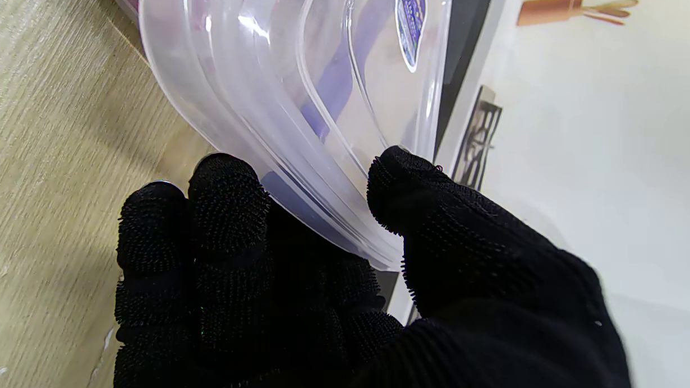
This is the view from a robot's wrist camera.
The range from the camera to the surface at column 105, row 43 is 11.9 centimeters.
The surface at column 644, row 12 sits 47.3 centimeters from the camera.
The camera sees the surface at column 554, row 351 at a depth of 5.1 centimeters.
